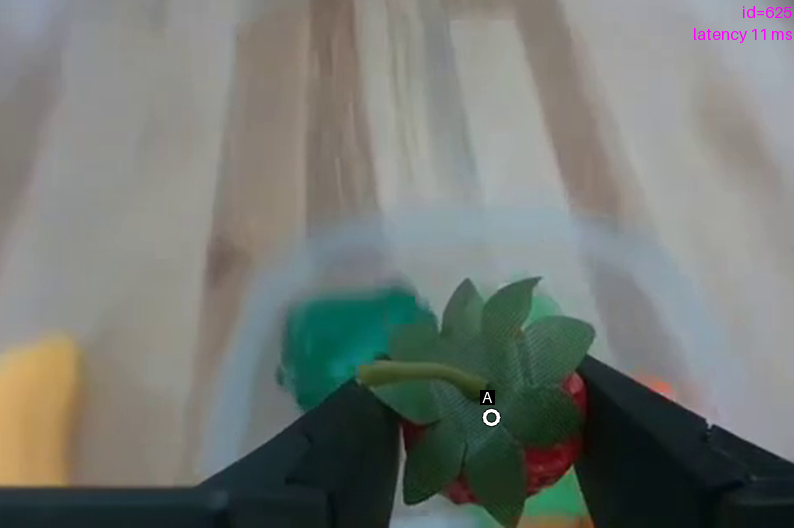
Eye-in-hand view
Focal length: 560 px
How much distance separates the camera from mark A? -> 8.5cm
